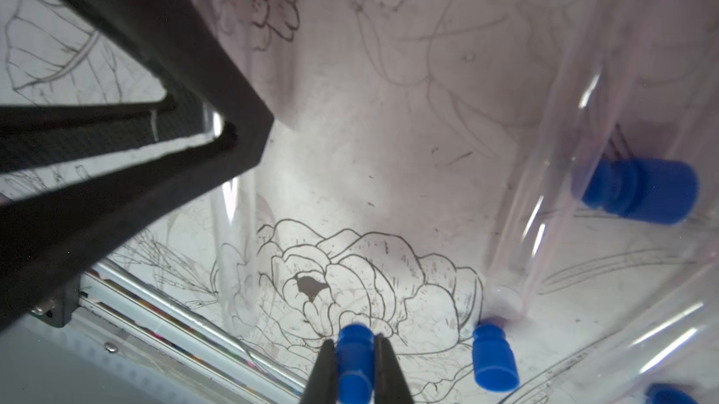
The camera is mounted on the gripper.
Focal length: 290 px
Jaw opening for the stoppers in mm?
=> 15 millimeters
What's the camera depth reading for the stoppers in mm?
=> 107 millimeters
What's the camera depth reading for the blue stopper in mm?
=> 86 millimeters
